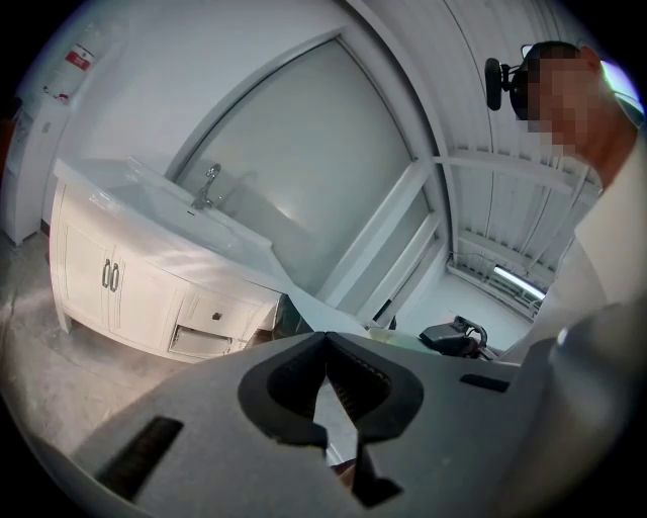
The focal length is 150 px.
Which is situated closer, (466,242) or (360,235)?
(360,235)

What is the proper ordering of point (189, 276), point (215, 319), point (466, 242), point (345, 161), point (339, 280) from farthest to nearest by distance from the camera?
point (466, 242) → point (339, 280) → point (345, 161) → point (215, 319) → point (189, 276)

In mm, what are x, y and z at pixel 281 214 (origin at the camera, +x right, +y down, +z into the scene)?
(-318, -316, 1093)

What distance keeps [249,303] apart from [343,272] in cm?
110.3

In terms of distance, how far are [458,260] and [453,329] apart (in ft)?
13.758

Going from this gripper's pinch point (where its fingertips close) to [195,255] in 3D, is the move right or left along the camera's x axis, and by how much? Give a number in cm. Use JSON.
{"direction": "left", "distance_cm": 40.5}

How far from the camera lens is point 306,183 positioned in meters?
1.086

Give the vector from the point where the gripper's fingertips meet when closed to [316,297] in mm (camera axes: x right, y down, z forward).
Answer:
(-87, 386, 1500)

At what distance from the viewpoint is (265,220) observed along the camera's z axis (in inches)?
41.27

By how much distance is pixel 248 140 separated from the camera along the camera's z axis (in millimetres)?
766

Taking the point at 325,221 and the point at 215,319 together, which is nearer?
the point at 215,319

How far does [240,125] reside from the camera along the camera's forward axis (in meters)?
0.699

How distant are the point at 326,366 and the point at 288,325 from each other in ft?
2.777

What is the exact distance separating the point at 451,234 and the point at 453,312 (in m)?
1.828

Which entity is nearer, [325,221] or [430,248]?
[325,221]

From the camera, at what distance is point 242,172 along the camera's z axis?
838 millimetres

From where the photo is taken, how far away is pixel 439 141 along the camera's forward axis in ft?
3.857

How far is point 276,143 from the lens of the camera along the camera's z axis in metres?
0.858

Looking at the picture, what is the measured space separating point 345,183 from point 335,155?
0.255m

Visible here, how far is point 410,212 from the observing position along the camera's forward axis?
6.240ft

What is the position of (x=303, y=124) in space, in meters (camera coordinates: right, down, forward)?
(-0.145, -0.943, 0.879)

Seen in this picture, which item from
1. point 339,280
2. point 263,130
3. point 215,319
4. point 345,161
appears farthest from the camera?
point 339,280

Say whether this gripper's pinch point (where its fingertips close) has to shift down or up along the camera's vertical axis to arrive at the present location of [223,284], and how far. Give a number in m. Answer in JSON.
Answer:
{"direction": "down", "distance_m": 0.045}

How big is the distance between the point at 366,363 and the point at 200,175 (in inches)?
45.37

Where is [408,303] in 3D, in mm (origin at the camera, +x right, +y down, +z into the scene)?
(1616, 874, 2632)

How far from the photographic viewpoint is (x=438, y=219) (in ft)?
6.651

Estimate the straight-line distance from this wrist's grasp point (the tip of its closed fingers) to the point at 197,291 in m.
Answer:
0.566
